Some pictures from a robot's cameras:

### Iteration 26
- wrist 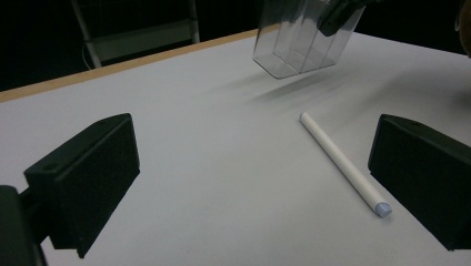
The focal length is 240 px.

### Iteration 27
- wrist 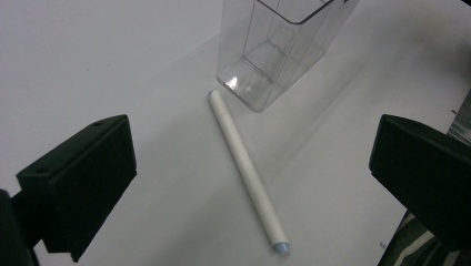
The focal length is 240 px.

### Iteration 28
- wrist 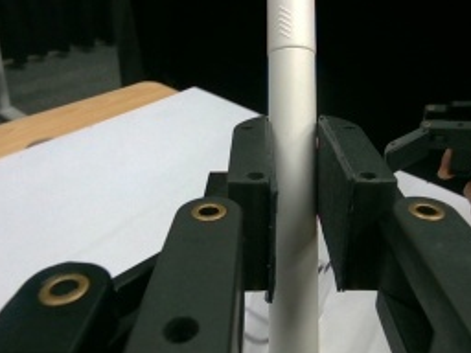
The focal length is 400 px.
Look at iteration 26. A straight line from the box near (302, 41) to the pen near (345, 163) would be 15 cm long.
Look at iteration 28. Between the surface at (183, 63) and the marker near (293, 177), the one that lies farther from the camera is the surface at (183, 63).
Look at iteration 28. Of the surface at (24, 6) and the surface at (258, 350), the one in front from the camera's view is the surface at (258, 350).
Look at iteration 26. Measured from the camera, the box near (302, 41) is 29 cm away.
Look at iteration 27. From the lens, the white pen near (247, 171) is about 19 cm away.
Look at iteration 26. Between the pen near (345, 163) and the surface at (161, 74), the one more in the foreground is the pen near (345, 163).
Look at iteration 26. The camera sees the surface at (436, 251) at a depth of 18 cm.
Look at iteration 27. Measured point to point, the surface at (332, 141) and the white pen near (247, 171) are 9 cm apart.
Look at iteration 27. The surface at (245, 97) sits 23 cm from the camera.
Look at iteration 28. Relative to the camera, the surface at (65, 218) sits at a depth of 37 cm.
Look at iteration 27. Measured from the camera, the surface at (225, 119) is 21 cm away.
